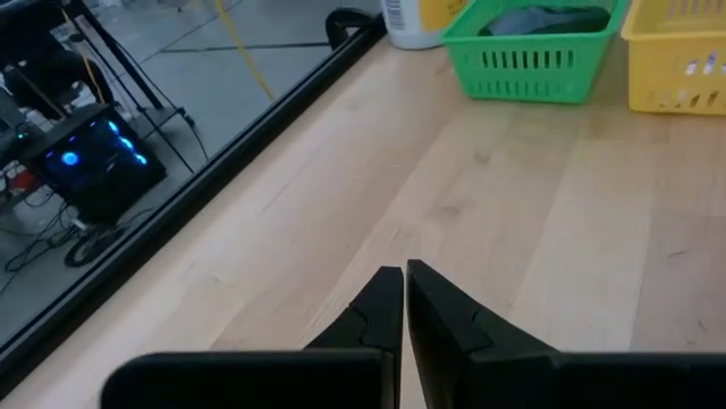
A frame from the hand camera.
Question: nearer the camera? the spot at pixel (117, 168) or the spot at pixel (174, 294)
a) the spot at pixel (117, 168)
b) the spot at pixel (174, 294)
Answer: b) the spot at pixel (174, 294)

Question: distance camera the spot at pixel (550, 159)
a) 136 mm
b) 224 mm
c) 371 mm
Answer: b) 224 mm

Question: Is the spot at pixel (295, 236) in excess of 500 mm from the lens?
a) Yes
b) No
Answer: b) No

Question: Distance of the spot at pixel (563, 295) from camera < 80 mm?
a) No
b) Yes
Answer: a) No

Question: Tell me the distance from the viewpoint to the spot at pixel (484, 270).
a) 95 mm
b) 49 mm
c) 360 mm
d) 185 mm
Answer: d) 185 mm

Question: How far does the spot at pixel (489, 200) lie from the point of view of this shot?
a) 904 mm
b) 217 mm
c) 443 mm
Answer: b) 217 mm

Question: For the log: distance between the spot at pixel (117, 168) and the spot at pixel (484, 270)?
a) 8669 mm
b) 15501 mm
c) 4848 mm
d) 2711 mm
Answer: d) 2711 mm

